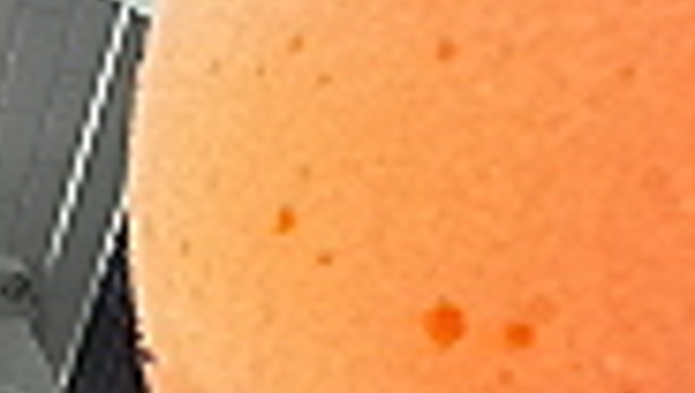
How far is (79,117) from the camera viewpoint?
1.065 m

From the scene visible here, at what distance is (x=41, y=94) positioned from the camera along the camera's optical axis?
0.999 m

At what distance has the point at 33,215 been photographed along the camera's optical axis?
108.7 centimetres

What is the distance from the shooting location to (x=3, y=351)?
1053 mm

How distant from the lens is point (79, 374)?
1276mm

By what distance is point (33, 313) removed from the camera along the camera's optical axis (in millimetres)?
1176

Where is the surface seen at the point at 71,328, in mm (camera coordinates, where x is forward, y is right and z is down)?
(1265, -557, 266)

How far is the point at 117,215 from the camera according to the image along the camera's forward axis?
119.5 centimetres

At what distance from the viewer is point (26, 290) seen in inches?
43.42

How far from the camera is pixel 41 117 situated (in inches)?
40.02
